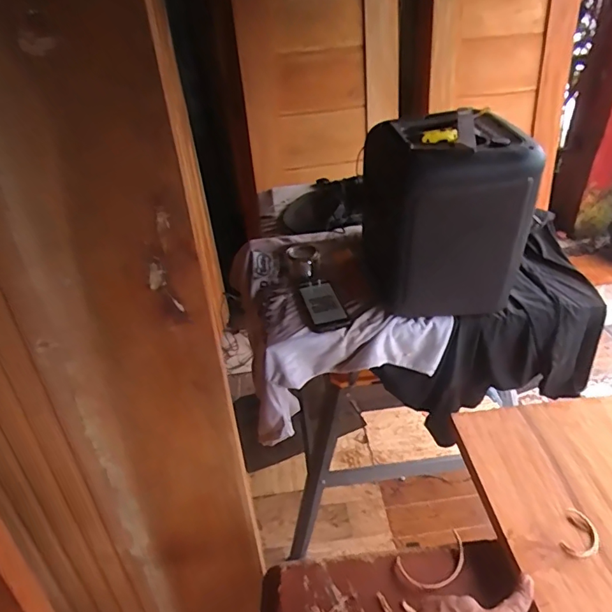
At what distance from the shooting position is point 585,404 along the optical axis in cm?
72.0

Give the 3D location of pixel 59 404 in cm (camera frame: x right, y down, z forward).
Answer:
(-29.9, 12.0, 57.0)

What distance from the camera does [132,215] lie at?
1.539ft

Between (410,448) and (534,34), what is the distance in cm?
162.7

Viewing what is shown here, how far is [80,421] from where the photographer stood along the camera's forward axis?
0.580 m

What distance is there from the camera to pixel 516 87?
1892 millimetres

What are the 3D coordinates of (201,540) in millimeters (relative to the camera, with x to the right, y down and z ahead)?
(-158, 356, 711)

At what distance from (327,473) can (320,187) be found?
0.799 m

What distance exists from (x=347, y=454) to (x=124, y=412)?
125.0 centimetres

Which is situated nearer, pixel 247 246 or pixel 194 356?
pixel 194 356

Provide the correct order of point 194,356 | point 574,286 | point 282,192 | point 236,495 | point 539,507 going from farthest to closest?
point 282,192 → point 574,286 → point 236,495 → point 539,507 → point 194,356

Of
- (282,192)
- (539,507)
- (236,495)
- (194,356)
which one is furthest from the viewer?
(282,192)

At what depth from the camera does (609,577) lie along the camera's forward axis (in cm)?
52.7

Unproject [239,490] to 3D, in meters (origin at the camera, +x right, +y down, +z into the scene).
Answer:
(-0.096, 0.265, 0.675)

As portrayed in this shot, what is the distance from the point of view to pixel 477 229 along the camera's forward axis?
76.3cm

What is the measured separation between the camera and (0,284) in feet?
1.614

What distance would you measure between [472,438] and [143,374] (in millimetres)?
452

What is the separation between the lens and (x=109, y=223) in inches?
18.56

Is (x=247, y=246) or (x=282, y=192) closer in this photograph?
(x=247, y=246)

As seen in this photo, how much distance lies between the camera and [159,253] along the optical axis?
1.596ft

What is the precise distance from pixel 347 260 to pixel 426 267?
0.938 ft

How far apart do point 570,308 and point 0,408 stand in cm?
96.0

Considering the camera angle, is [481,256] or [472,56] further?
[472,56]
